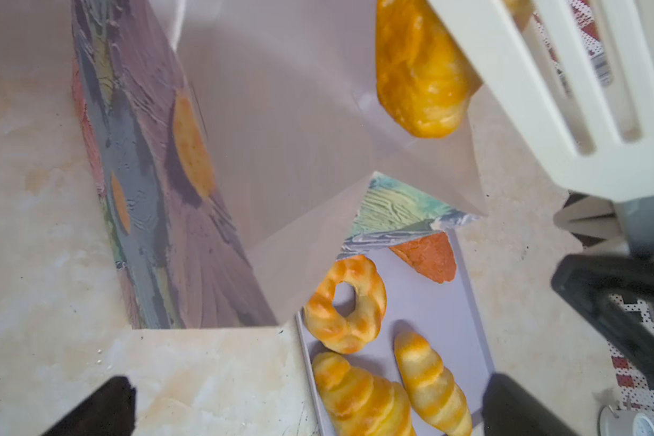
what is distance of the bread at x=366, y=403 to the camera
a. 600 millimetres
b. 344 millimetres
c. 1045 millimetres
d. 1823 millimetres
b.
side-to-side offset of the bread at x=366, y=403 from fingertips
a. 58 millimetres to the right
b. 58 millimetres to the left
a.
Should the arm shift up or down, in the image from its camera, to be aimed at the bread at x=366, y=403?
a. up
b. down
b.
